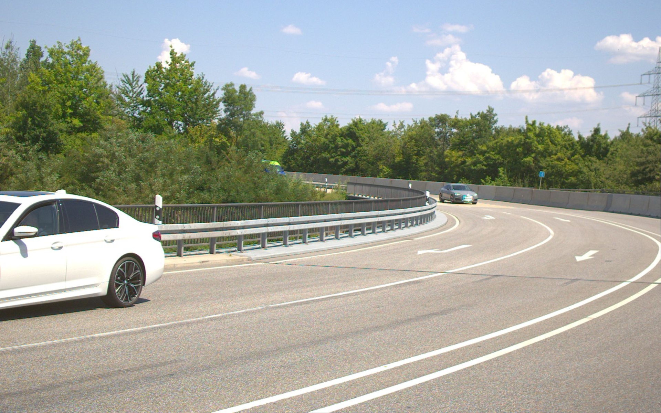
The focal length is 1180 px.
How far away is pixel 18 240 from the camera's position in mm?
13882

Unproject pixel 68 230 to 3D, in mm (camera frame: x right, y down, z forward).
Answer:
(-3106, 337, 14118)

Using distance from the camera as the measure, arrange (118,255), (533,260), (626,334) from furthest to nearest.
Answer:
1. (533,260)
2. (118,255)
3. (626,334)

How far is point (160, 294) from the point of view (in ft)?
51.5

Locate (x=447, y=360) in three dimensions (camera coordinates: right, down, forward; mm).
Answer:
(1139, 1504, 11313)

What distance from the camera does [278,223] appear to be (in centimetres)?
2706

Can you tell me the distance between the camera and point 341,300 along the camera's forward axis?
17260mm

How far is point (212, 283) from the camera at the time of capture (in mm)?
19303

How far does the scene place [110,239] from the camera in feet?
48.8

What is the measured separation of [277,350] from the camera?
11919 mm

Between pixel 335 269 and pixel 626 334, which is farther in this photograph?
pixel 335 269

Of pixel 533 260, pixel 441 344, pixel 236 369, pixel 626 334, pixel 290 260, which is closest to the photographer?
pixel 236 369

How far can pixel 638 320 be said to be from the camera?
1547cm

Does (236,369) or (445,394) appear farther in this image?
(236,369)

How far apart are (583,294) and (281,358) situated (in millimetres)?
9072

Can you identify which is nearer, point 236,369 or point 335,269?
point 236,369

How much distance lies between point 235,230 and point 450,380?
15.2 meters

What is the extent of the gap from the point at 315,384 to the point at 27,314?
16.5 feet

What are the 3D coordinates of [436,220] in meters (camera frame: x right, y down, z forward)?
(4.24, 0.69, 46.41)

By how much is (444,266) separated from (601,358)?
42.7 feet

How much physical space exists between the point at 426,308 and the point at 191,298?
10.9 feet

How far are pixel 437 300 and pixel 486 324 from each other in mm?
2940

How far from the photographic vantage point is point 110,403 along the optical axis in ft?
28.6
